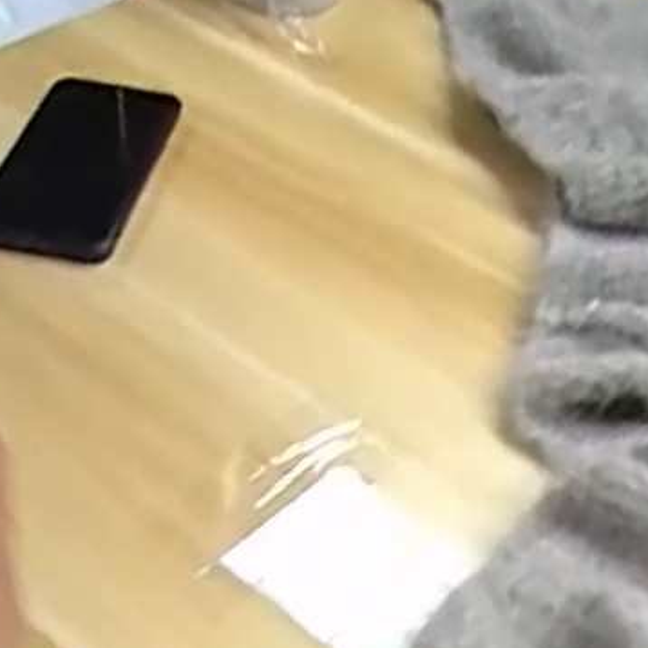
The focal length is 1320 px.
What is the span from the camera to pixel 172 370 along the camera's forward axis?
62.0 cm

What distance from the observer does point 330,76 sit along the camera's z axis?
0.881 meters

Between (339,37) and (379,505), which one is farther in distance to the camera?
(339,37)

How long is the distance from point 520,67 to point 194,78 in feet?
0.661

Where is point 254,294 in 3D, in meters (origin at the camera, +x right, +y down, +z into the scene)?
(-0.036, -0.015, 0.686)

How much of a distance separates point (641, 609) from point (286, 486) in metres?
0.161

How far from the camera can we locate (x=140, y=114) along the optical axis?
78.4cm

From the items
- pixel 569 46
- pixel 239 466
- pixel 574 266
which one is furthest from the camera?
pixel 569 46

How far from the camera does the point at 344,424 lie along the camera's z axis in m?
0.603

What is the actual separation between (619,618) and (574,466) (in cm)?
7.7

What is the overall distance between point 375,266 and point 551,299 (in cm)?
11.0

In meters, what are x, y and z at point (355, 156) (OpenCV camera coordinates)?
(0.018, -0.096, 0.757)

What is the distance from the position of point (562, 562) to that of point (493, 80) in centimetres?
35.5

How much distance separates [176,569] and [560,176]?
12.63 inches

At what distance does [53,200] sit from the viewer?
757 mm

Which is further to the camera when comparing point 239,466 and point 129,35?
point 129,35

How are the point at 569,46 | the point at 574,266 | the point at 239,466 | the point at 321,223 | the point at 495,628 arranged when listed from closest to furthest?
the point at 495,628, the point at 239,466, the point at 574,266, the point at 321,223, the point at 569,46

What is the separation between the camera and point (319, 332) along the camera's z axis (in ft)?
2.216

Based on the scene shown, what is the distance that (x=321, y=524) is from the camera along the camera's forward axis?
56.2cm

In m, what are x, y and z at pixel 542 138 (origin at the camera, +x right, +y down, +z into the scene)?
(0.123, -0.105, 0.744)

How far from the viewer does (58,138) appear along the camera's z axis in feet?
2.478

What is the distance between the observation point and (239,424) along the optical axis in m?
0.595

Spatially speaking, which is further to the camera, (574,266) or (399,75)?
(399,75)
